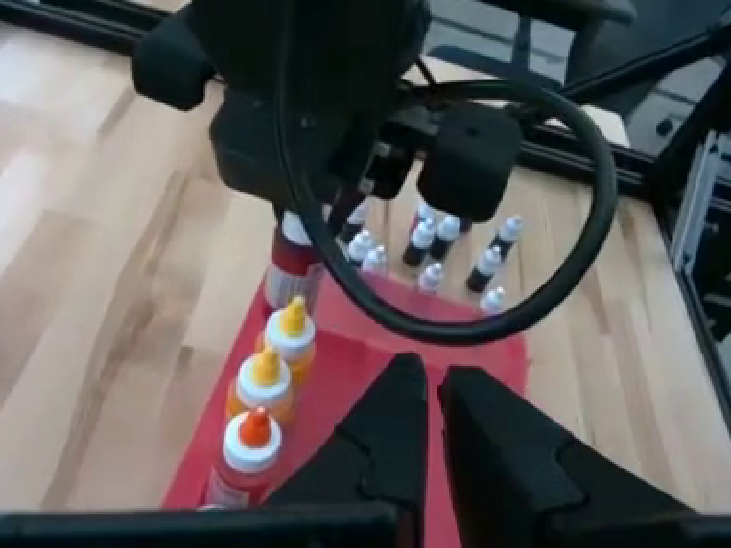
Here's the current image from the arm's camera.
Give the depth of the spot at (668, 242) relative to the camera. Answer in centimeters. 67.3 cm.
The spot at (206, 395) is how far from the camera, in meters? 0.416 m.
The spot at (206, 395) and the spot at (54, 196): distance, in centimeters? 21.2 cm.
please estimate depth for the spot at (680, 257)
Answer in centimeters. 64.8 cm.
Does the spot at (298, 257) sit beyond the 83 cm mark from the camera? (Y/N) N.
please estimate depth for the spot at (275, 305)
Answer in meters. 0.397 m.
